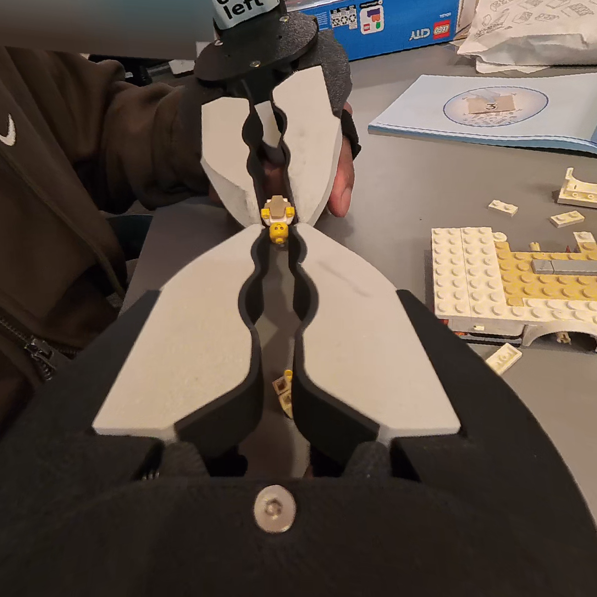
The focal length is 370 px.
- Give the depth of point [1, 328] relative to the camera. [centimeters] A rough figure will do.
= 18
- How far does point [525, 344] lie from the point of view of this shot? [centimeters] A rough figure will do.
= 19
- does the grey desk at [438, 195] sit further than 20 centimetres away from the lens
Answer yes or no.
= yes
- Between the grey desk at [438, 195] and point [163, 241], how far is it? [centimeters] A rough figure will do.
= 22
